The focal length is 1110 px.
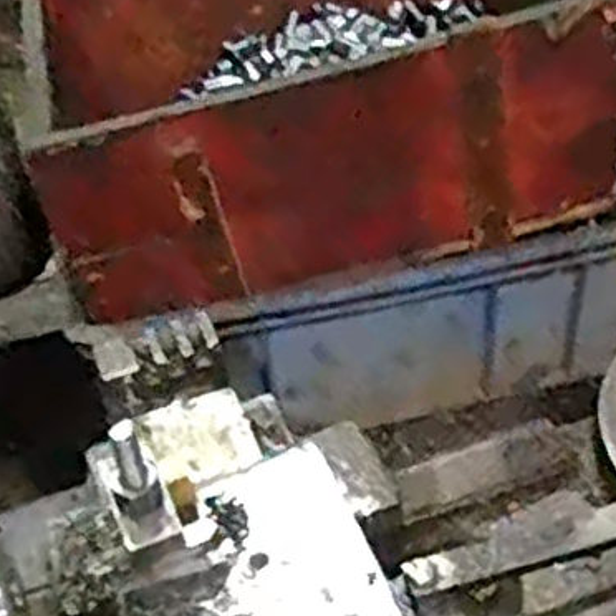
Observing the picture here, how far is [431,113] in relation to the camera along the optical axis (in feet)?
2.197

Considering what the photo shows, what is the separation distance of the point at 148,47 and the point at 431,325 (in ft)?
0.947

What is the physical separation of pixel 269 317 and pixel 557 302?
21.0cm

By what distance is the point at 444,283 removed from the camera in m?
0.755

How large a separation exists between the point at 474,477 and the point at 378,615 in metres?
0.172

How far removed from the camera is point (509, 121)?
68.6cm

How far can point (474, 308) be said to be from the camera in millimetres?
772

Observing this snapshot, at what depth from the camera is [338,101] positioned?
650mm

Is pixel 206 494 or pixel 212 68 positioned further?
pixel 212 68

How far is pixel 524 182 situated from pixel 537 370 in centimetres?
16.1

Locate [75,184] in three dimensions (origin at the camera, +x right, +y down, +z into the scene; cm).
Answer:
(-13.3, -7.0, 65.2)

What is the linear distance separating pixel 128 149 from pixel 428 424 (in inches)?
12.16

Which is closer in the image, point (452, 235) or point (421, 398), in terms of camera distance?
point (452, 235)

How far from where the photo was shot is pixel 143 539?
468 millimetres

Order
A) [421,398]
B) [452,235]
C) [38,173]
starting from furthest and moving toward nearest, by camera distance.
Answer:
[421,398]
[452,235]
[38,173]

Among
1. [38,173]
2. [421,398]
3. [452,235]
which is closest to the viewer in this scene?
[38,173]

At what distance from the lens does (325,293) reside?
732 millimetres

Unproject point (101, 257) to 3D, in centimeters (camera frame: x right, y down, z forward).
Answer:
(-12.4, -3.0, 67.8)

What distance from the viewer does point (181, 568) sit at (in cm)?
48.7

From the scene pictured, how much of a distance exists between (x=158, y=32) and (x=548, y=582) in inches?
18.98

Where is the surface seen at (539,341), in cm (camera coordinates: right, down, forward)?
(16.7, 2.5, 80.0)

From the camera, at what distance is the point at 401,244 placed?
0.728 meters

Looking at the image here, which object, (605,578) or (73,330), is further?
(73,330)
